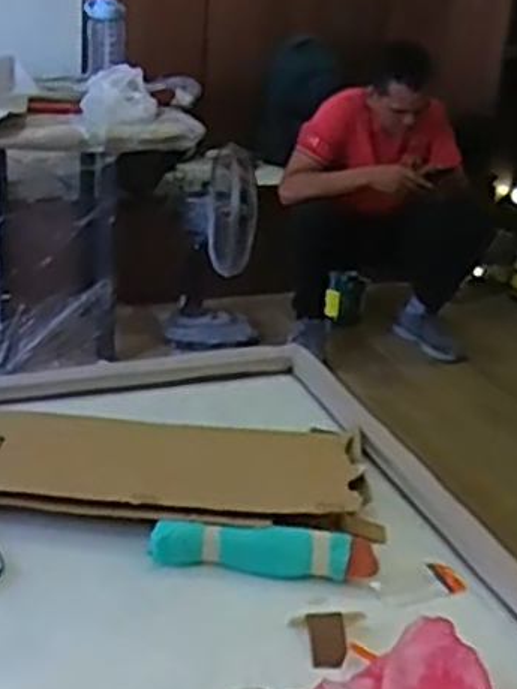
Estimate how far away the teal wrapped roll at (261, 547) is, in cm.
146.6
